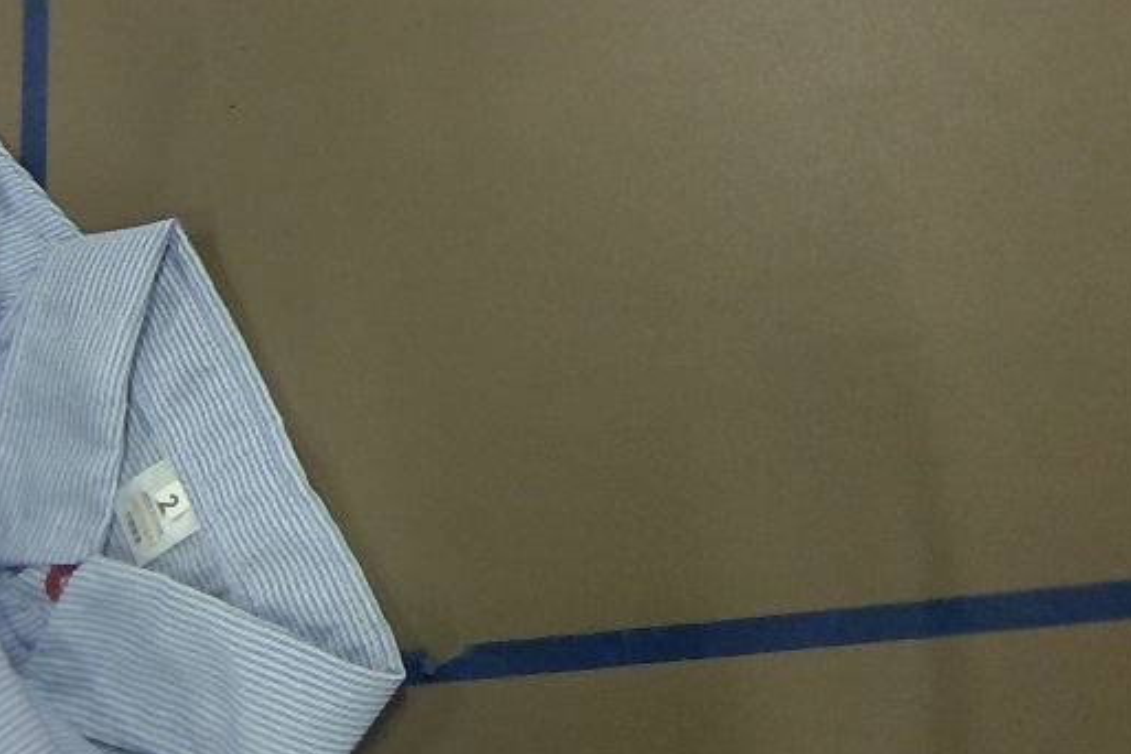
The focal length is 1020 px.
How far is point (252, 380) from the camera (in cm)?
32.3
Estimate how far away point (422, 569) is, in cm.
30.2
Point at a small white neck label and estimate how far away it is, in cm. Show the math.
Location: (153, 510)
Endpoints: (134, 477), (172, 547)
Apparent size = √((172 − 134)² + (547 − 477)²) = 80 px
Actual size ≈ 2.6 cm
Distance from the camera = focal length × actual size / apparent size = 1020 × 2.6 / 80 = 33.1 cm
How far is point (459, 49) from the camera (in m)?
0.339
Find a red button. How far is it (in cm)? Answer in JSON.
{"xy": [51, 585], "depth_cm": 31.5}
